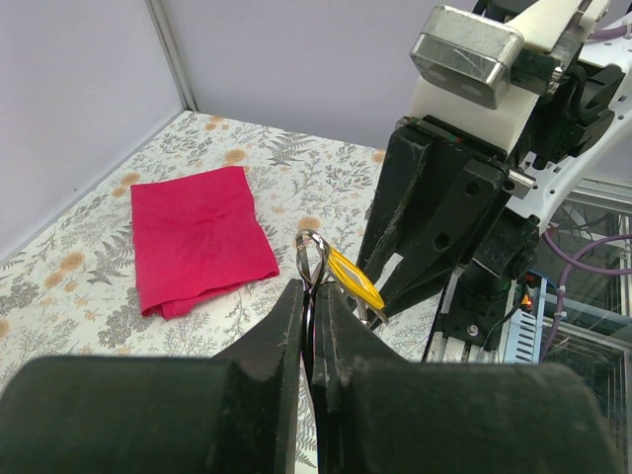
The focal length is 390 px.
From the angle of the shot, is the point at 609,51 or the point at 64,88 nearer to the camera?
the point at 609,51

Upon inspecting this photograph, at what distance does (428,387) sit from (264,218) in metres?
0.66

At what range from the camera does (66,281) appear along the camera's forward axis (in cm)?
62.5

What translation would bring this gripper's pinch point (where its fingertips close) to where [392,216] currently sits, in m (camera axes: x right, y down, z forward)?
(0.045, -0.033, 0.067)

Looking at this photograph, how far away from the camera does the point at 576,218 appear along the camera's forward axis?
2.132 ft

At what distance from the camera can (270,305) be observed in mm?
567

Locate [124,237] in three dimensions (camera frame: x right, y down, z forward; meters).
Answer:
(-0.345, -0.009, 0.681)

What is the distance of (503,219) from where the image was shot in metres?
0.45

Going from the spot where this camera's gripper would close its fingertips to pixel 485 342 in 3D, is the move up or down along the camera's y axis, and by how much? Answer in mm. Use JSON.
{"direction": "down", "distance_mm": 110}

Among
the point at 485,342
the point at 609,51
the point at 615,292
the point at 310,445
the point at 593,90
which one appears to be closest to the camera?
the point at 593,90

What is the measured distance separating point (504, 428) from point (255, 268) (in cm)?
57.6

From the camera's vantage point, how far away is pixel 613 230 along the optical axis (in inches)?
24.85

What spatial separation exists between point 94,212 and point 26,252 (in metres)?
0.13

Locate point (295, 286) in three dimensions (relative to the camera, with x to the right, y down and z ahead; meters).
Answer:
(-0.008, 0.015, 0.132)

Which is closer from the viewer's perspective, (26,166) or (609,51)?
(609,51)

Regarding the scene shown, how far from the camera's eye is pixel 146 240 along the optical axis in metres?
0.65

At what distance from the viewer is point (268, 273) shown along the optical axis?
23.23 inches

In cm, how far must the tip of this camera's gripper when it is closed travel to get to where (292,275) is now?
45.3

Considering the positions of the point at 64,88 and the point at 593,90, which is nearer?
the point at 593,90

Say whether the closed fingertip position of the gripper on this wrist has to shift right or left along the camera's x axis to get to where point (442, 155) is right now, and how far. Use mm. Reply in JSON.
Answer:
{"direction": "right", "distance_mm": 70}

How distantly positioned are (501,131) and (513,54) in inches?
1.69

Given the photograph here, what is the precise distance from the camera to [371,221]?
22.2 cm

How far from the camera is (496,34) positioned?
151 mm

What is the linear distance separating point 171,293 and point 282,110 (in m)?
0.52

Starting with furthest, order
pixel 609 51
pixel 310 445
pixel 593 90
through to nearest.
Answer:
pixel 310 445, pixel 609 51, pixel 593 90

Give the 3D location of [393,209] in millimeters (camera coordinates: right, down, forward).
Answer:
(42, -18, 215)

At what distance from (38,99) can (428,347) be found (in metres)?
0.77
